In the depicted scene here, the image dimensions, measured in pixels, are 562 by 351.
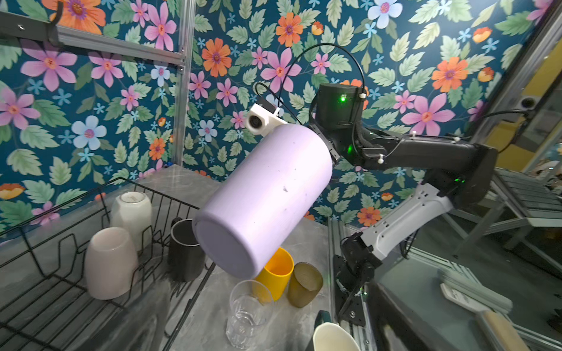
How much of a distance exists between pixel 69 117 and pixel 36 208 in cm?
21.7

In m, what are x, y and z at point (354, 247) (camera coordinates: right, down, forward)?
(0.175, 0.164, 0.491)

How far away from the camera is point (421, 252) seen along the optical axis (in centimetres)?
82.7

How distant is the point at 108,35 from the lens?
0.475m

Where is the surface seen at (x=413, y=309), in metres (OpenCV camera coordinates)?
(0.368, 0.350, 0.576)

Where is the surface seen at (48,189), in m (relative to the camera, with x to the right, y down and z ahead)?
(-0.571, 0.032, 0.449)

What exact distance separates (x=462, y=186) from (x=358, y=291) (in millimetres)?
316

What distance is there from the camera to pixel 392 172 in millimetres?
748

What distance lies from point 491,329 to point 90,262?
92.8cm

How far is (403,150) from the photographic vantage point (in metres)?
0.362

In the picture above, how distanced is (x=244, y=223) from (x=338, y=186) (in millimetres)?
716

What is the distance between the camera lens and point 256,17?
26.00 inches

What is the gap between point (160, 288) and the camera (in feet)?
0.273

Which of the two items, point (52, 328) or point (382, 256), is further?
point (382, 256)

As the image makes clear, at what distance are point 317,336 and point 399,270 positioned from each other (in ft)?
1.647

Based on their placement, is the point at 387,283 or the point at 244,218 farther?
the point at 387,283

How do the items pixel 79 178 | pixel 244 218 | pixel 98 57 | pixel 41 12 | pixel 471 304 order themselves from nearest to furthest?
pixel 244 218 → pixel 41 12 → pixel 98 57 → pixel 79 178 → pixel 471 304

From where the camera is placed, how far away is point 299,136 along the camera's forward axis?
0.186 meters

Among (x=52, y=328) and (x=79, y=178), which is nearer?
(x=52, y=328)

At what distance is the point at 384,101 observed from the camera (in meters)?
0.675

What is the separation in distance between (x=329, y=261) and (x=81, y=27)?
85.7 centimetres

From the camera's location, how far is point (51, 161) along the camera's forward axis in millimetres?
439

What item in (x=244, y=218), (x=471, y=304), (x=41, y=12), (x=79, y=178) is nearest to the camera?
(x=244, y=218)
